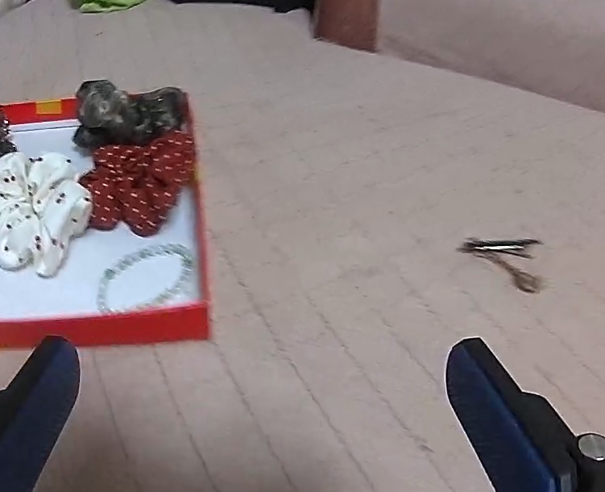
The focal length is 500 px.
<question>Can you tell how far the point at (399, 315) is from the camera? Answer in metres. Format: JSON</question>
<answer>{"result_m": 0.304}</answer>
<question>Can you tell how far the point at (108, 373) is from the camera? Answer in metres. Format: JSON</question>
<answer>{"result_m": 0.245}</answer>
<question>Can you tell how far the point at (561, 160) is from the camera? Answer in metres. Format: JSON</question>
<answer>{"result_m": 0.471}</answer>
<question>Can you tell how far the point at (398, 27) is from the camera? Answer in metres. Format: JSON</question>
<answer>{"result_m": 0.646}</answer>
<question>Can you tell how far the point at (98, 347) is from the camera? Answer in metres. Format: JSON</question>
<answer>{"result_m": 0.255}</answer>
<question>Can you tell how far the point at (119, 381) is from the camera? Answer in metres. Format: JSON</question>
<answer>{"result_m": 0.242}</answer>
